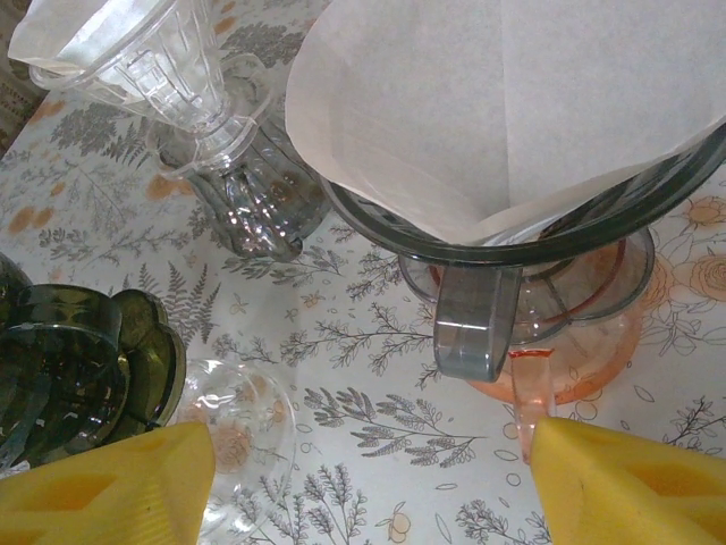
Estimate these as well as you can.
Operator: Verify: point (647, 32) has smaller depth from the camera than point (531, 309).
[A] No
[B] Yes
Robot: B
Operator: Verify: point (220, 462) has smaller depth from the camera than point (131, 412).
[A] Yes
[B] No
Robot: B
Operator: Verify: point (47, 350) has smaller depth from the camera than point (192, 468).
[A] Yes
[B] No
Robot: B
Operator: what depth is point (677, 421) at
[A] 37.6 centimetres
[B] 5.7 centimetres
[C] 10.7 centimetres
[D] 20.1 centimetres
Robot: D
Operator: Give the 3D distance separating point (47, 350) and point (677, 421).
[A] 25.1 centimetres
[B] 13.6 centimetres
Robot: A
